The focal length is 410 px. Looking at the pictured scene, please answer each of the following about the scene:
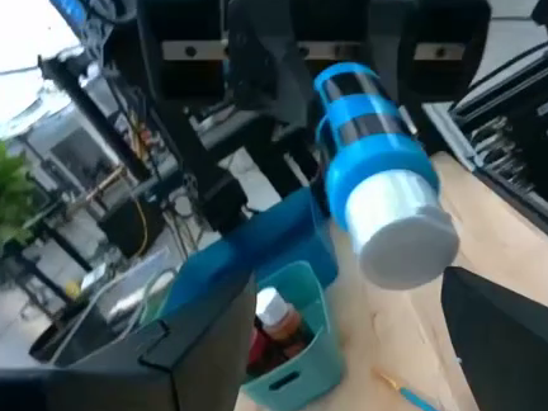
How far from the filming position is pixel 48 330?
29.16 inches

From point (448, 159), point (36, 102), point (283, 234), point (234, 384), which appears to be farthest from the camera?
point (36, 102)

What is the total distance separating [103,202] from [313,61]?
5.160 m

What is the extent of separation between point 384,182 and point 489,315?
0.130ft

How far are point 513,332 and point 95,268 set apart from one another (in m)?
5.045

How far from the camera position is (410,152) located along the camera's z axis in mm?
106

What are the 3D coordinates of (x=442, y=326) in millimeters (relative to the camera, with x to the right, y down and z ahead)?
(149, 107, 349)

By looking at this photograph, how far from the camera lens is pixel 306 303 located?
49.0 cm

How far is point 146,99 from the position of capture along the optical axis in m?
0.567

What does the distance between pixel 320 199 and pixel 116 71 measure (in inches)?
13.16

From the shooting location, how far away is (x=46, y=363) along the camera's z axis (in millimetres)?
653

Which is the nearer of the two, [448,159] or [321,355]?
[321,355]

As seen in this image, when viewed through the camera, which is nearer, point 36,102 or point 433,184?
point 433,184

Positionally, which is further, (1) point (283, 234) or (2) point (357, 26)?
(1) point (283, 234)

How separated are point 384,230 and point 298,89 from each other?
93 millimetres

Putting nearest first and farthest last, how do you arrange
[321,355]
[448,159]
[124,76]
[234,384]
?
[234,384] → [321,355] → [124,76] → [448,159]

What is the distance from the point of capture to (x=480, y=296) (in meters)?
0.083

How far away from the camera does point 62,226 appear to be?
4771mm

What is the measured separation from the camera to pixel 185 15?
0.695 ft

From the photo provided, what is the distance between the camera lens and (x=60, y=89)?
114.9 cm

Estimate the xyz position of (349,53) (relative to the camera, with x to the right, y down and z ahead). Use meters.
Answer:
(0.042, -0.084, 0.225)

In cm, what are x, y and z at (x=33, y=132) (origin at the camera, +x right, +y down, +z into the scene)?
(-249.6, -76.2, 453.3)

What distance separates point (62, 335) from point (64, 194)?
176.64 inches
